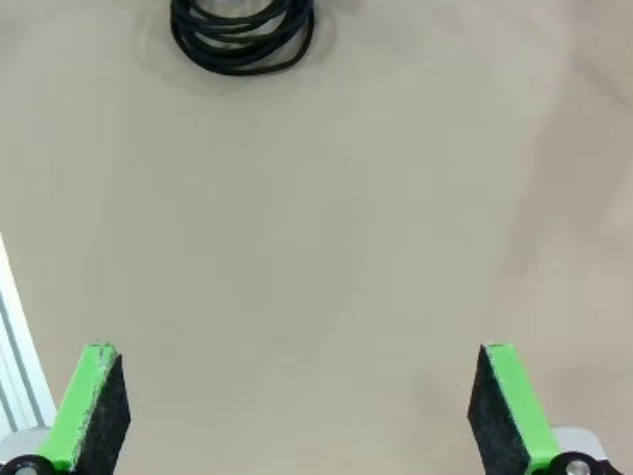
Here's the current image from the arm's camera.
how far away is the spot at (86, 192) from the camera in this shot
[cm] Roughly 42.6 cm.
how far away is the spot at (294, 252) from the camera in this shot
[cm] Roughly 43.3 cm.
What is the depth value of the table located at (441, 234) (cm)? Roughly 44.2 cm.
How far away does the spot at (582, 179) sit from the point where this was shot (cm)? Roughly 45.4 cm.
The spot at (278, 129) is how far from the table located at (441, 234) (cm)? Roughly 13.8 cm.
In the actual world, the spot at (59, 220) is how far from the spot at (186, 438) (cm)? Roughly 17.8 cm.
